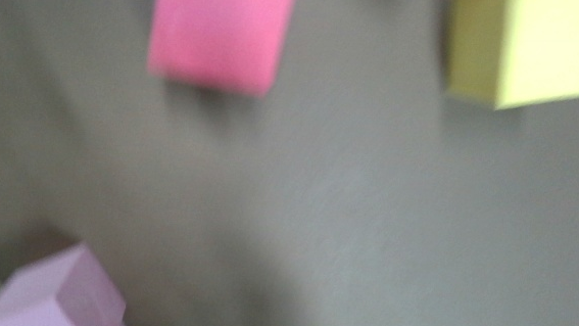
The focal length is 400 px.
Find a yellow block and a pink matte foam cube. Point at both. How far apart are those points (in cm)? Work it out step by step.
Yellow block: pixel (518, 18), depth ≈ 19.6 cm
Pink matte foam cube: pixel (223, 8), depth ≈ 18.3 cm
Gap across the image ≈ 14.6 cm
Depth gap = 19.6 - 18.3 = 1.3 cm
Distance = √(gap across the image² + depth gap²) = √(14.6² + 1.3²) = 14.7 cm
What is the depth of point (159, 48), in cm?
18.7
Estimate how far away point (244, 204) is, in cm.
28.9
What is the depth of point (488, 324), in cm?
35.9
